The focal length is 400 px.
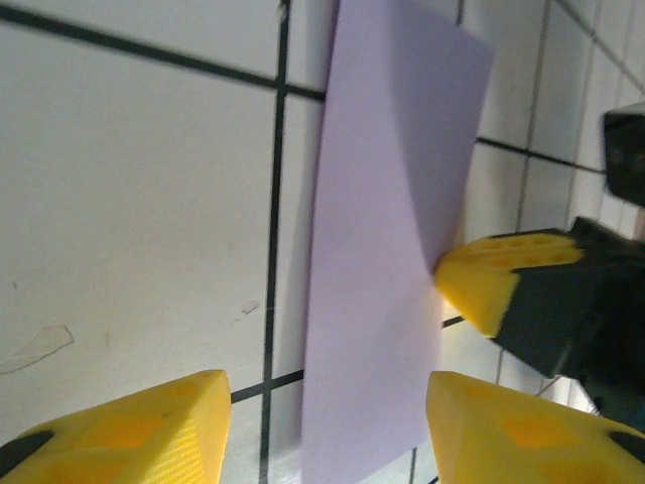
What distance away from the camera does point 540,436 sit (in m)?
0.071

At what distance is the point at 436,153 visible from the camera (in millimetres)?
187

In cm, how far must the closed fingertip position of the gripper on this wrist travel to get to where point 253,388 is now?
5.0

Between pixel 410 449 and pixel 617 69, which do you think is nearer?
pixel 410 449

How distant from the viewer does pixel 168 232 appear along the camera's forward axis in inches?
4.22

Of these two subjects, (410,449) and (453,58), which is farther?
(410,449)

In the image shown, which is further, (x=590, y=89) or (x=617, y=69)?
(x=617, y=69)

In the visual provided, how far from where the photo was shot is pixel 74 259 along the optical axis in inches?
3.67

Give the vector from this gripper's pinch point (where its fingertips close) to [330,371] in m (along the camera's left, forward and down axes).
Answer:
(-0.002, 0.066, 0.017)

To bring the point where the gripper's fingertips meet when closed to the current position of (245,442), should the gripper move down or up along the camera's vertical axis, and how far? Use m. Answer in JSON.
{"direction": "down", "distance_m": 0.034}

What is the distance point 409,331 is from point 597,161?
11.75 inches

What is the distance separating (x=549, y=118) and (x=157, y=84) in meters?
0.270

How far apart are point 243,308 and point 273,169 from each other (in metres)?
0.045

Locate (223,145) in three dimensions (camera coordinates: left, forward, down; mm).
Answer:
(28, 114, -28)

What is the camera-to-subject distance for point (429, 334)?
0.208 metres

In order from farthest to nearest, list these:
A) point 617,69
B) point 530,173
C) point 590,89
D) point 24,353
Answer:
point 617,69, point 590,89, point 530,173, point 24,353

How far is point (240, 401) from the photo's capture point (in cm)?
13.2

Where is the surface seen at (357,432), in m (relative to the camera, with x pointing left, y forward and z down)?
(-0.016, 0.179, 0.084)

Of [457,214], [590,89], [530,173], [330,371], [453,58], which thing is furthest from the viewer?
[590,89]

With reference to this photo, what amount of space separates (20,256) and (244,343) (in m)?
0.066

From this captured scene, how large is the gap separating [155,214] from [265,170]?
0.120 feet

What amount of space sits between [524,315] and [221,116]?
0.485 feet

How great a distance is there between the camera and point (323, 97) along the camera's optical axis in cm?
13.6

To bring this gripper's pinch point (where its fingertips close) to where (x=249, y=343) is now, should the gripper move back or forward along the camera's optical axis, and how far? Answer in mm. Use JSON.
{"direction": "forward", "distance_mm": 37}

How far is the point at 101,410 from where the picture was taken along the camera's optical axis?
7.1 cm

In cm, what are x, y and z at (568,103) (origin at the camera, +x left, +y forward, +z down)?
(-18.6, 29.5, -10.6)

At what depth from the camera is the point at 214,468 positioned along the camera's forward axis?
8.3cm
